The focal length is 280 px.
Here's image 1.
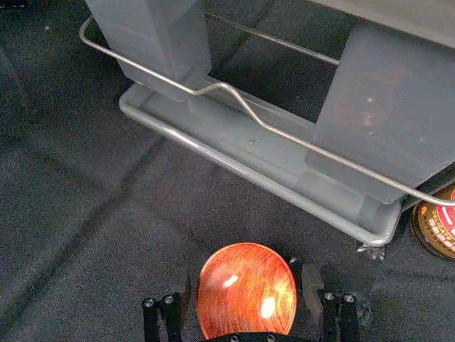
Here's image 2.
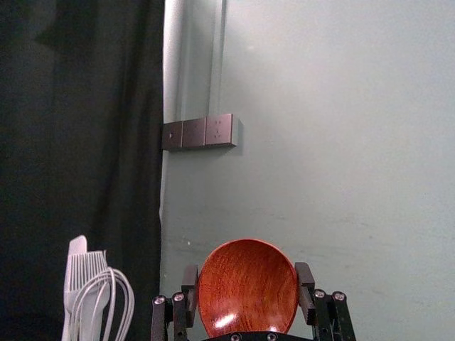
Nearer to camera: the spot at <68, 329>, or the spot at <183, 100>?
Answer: The spot at <68, 329>.
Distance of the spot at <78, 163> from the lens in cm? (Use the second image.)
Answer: Roughly 77.1 centimetres.
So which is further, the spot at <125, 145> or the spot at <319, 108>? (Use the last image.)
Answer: The spot at <125, 145>.
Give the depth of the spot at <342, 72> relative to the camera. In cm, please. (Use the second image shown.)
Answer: Roughly 66.7 centimetres.
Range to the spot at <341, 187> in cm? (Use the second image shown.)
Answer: Roughly 64.5 centimetres.
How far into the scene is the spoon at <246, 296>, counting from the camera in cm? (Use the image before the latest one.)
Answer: Roughly 17.7 centimetres.
